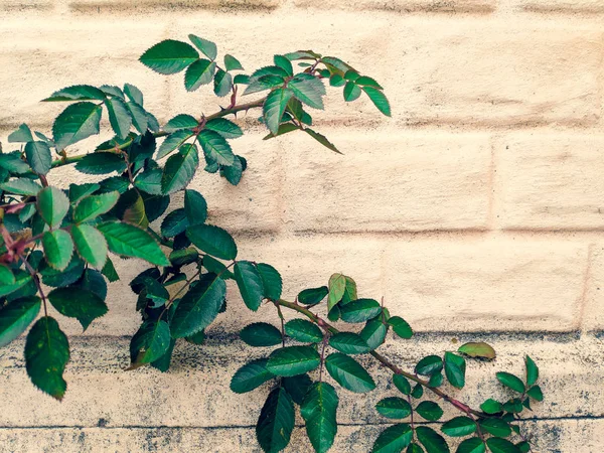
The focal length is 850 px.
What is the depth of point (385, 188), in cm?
71.5
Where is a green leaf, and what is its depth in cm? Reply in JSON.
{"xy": [47, 356], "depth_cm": 50.7}
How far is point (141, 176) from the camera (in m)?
0.621
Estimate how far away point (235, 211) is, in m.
0.710
